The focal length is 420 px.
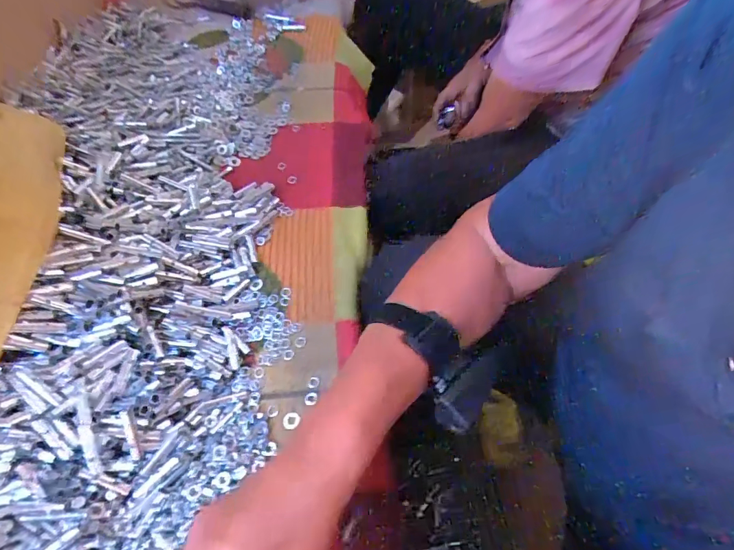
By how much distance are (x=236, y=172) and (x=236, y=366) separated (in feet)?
0.983

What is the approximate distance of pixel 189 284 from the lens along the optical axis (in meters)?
0.490

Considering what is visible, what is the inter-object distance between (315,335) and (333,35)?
718 mm

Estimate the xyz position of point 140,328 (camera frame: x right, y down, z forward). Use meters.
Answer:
(-0.233, 0.055, 0.430)

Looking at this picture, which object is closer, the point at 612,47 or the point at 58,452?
the point at 58,452

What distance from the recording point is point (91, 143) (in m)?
0.576

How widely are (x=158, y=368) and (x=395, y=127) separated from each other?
0.707 m

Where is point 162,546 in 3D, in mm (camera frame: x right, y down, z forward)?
(-177, 235, 362)

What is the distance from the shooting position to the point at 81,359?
15.53 inches

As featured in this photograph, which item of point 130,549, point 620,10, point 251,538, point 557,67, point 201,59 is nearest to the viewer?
point 251,538

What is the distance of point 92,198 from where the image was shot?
0.502m

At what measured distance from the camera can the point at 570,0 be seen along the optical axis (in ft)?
1.455

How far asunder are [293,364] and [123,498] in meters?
0.191

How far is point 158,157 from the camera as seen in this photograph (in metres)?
0.600

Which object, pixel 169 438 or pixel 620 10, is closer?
pixel 169 438

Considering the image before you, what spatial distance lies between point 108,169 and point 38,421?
329 mm

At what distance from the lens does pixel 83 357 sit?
39.7cm

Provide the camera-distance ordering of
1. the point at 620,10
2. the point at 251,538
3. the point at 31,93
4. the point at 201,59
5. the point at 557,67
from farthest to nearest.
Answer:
the point at 201,59 → the point at 31,93 → the point at 557,67 → the point at 620,10 → the point at 251,538

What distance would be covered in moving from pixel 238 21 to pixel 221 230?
0.542 meters

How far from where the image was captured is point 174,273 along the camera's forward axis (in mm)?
482

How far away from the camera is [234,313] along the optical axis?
1.605 ft

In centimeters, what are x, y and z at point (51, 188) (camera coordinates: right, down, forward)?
(-36.0, -9.9, 47.8)
